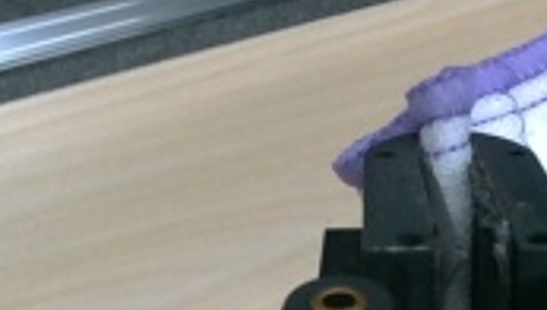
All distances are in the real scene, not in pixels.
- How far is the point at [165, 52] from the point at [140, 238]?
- approx. 0.927 m
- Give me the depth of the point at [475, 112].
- approx. 0.103 m
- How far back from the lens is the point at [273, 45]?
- approx. 0.372 m
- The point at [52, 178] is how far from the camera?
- approx. 0.310 m
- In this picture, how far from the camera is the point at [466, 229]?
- approx. 0.091 m
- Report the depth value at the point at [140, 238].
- approx. 0.299 m
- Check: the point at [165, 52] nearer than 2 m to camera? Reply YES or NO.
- YES
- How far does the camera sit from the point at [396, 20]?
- approx. 0.397 m
